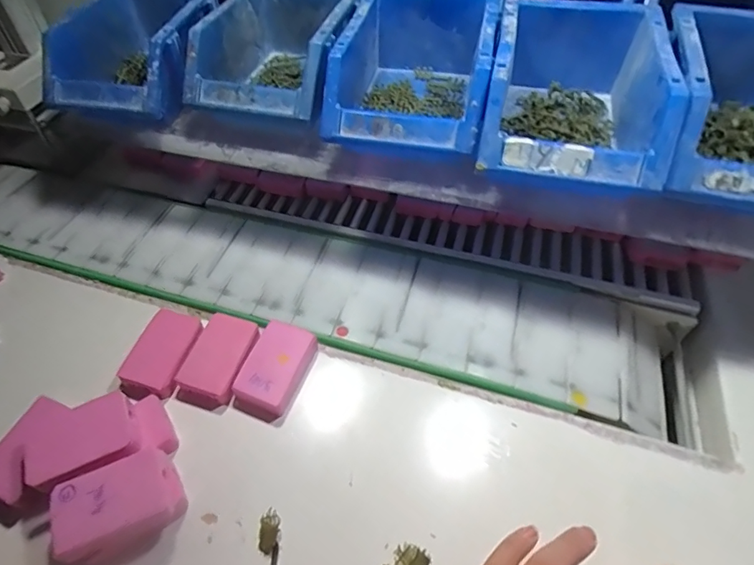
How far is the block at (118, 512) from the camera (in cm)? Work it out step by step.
Endpoints: (51, 543), (183, 487)
Physical size ~ 9.7 cm
Size in the image = sqrt((183 - 51)**2 + (543 - 487)**2) = 143 px
Focal length ~ 480 px
Depth = focal length * physical size / size in the image = 480 * 9.7 / 143 = 32.6 cm
